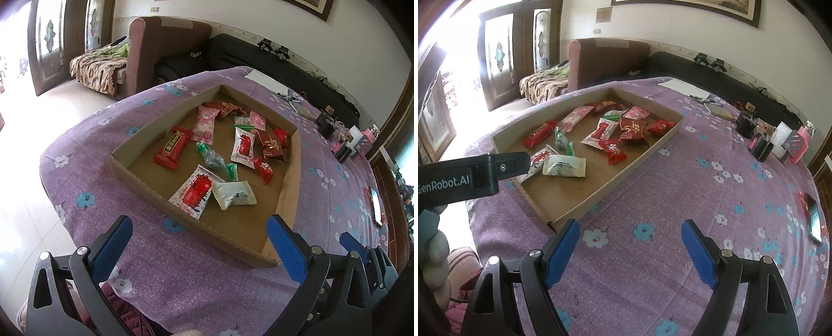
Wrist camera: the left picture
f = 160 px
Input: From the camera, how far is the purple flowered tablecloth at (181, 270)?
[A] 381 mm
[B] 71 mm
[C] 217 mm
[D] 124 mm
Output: [D] 124 mm
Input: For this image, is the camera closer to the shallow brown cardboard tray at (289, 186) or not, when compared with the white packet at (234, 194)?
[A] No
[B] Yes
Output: [A] No
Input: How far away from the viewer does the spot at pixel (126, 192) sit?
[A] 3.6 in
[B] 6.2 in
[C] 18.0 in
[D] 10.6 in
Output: [B] 6.2 in
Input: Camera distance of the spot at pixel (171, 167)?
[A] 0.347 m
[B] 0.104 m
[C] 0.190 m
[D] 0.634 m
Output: [C] 0.190 m
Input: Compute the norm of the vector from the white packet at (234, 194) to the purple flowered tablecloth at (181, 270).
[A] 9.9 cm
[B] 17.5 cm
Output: [A] 9.9 cm
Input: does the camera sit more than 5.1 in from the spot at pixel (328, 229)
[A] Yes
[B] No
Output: [A] Yes
